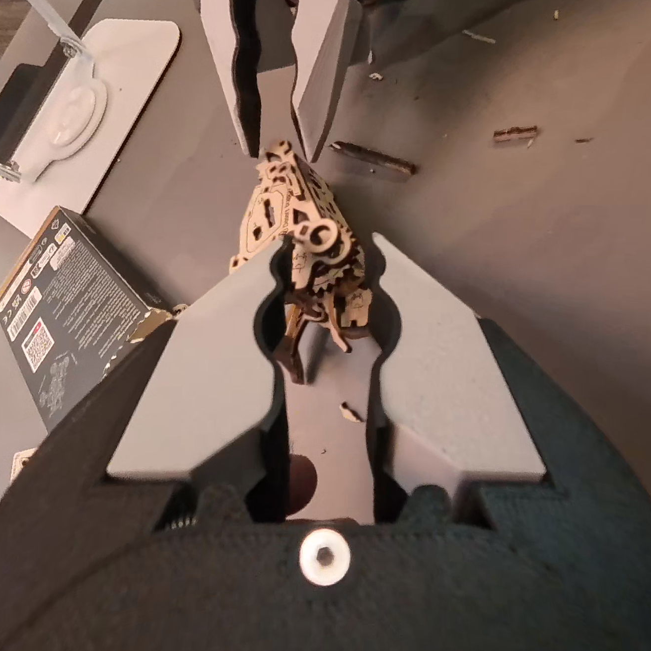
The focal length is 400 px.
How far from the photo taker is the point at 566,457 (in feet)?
0.221

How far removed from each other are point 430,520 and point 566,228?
152 millimetres

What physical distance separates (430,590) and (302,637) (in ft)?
0.050

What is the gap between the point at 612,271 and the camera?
0.505ft

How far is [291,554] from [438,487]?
2.4 centimetres

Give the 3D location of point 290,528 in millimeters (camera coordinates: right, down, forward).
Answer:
(-5, 26, 56)

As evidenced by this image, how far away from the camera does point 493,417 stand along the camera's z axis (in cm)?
7.3

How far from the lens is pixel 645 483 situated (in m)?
0.140

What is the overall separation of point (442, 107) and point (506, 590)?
0.699 feet

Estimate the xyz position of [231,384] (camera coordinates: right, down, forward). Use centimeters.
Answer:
(-1.8, 1.1, 7.9)

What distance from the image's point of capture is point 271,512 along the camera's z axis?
0.308 ft

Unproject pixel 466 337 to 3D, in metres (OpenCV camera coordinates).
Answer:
(0.031, 0.002, 0.089)

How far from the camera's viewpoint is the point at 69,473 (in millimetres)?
66

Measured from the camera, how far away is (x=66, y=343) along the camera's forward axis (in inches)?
9.87

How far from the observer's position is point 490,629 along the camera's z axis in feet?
0.156

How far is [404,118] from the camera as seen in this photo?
0.208 m
